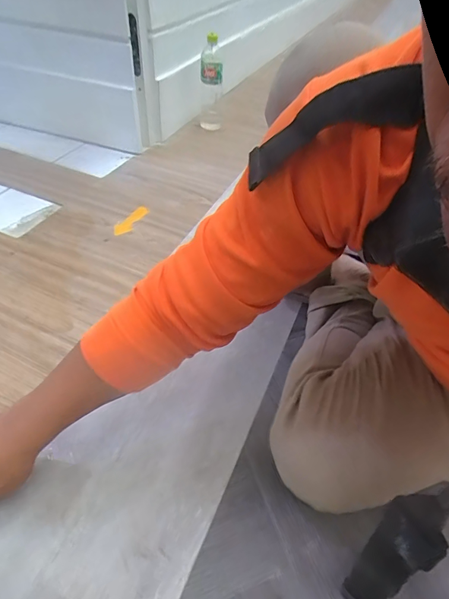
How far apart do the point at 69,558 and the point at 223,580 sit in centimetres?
18.2

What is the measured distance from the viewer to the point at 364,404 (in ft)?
1.409

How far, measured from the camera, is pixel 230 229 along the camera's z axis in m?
0.331

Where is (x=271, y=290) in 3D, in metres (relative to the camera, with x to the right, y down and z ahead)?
(0.042, -0.008, 0.343)

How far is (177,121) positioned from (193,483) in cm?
108.3

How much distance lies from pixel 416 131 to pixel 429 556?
0.972 feet

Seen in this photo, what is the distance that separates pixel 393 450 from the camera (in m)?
0.399

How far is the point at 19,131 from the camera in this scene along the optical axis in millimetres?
1081

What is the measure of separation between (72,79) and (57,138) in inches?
6.56

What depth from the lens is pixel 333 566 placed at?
452 millimetres

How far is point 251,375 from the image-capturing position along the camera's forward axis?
2.082 ft

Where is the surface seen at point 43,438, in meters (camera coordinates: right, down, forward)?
(-0.198, 0.152, 0.416)

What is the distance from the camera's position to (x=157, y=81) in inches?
41.63

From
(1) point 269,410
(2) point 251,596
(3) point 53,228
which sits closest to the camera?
(2) point 251,596

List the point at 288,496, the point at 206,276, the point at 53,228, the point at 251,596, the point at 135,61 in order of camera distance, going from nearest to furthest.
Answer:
the point at 206,276, the point at 251,596, the point at 288,496, the point at 53,228, the point at 135,61

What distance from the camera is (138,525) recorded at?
1.555 ft

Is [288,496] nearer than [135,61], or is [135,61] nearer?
[288,496]

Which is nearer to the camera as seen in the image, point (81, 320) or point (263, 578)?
point (263, 578)

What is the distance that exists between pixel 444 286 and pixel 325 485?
0.266 m

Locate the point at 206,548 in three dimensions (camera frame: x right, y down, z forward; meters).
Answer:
(-0.021, 0.301, 0.460)

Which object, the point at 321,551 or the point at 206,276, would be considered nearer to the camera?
the point at 206,276

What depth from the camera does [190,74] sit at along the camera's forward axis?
1174mm

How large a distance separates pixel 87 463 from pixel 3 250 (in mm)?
509
